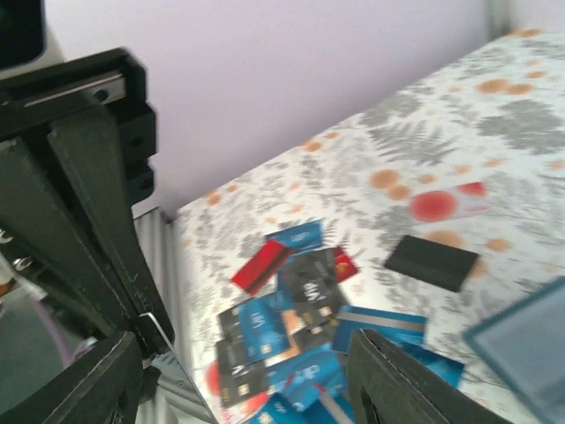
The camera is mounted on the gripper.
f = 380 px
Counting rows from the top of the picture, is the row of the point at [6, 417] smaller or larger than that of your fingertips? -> larger
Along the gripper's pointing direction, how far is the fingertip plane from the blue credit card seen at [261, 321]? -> 281 mm
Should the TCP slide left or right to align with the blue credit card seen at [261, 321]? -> right
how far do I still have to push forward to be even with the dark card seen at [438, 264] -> 274 mm
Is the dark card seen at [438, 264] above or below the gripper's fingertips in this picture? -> above
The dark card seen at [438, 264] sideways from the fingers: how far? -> right 201 mm
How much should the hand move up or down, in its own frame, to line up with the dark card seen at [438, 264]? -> down 148 mm
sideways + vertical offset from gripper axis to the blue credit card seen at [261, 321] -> right 15 mm; down 235 mm
